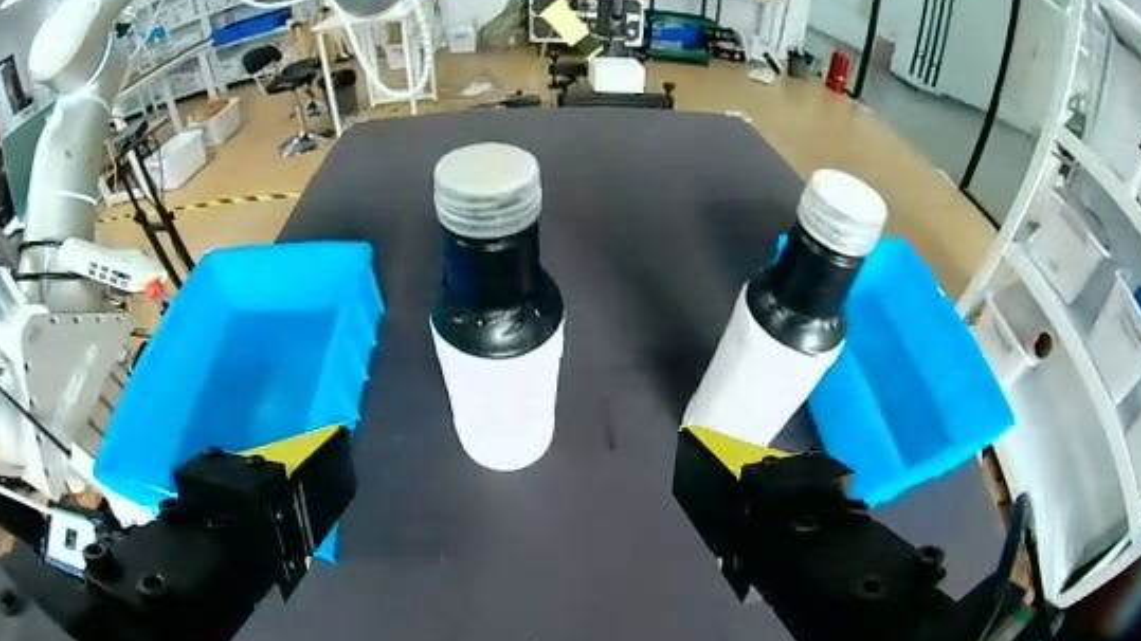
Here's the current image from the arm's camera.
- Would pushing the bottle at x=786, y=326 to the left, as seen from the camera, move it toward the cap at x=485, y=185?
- yes
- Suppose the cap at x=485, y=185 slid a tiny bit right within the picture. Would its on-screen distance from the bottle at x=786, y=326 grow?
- no
